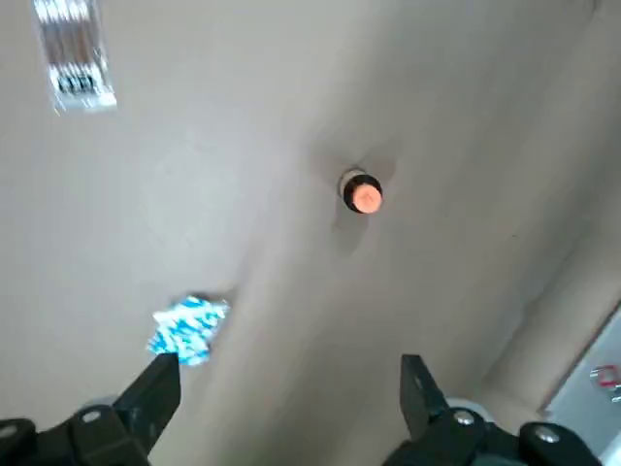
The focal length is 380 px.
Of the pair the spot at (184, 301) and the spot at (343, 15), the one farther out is the spot at (184, 301).
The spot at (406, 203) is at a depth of 50 centimetres.
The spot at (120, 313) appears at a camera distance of 54 centimetres.
